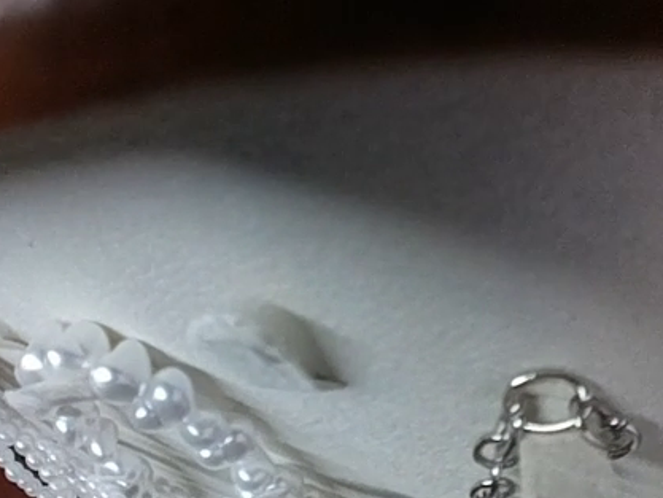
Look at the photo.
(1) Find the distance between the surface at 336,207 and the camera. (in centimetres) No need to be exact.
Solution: 4 centimetres
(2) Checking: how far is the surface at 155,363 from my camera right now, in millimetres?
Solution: 63 millimetres
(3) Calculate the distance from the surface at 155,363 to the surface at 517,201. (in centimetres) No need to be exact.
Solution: 5 centimetres
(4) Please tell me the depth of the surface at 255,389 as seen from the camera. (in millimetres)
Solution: 61 millimetres
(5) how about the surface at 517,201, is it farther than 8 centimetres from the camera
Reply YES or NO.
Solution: NO
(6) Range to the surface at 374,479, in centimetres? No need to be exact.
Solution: 8 centimetres
